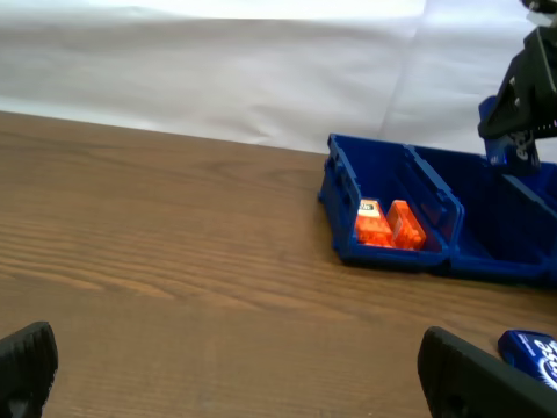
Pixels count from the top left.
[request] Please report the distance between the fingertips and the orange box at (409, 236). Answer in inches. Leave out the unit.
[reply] 12.8
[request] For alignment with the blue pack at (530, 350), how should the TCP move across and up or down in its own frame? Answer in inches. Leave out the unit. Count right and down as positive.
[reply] (8.7, 5.8)
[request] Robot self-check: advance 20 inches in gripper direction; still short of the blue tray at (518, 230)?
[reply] no
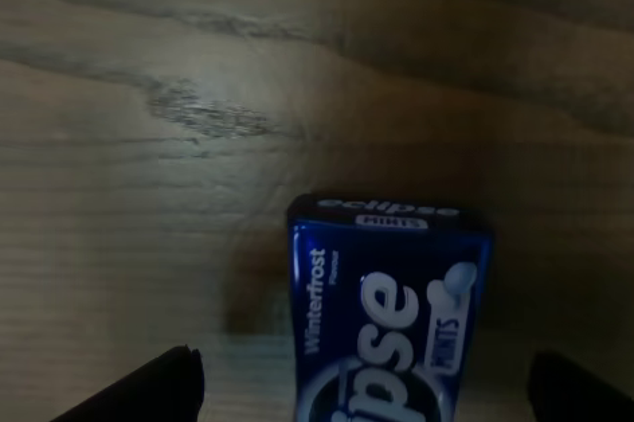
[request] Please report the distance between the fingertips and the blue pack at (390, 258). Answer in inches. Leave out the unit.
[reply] 1.2
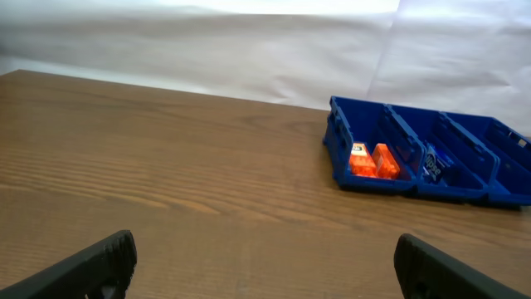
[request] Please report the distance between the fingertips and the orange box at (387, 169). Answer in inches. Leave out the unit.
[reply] 12.8
